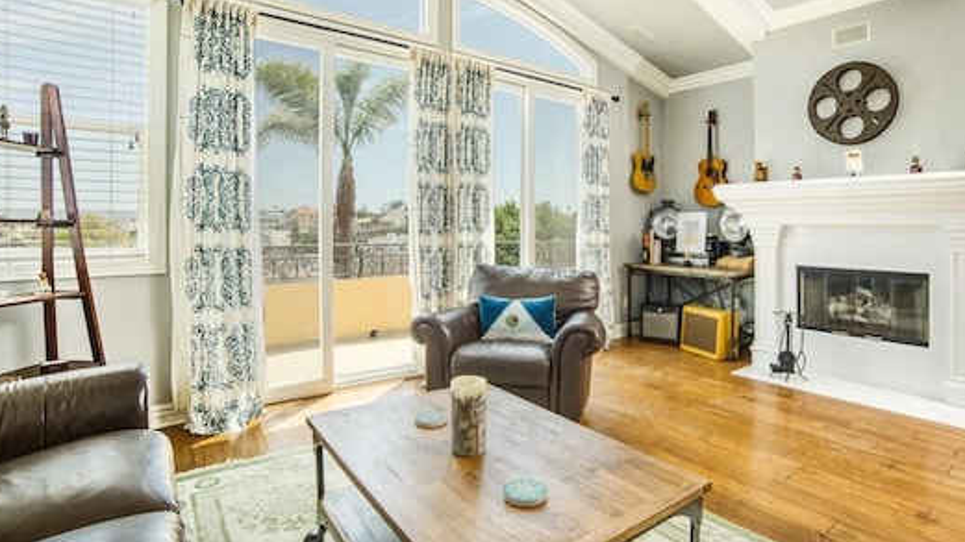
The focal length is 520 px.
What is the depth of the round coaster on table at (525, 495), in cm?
143.1
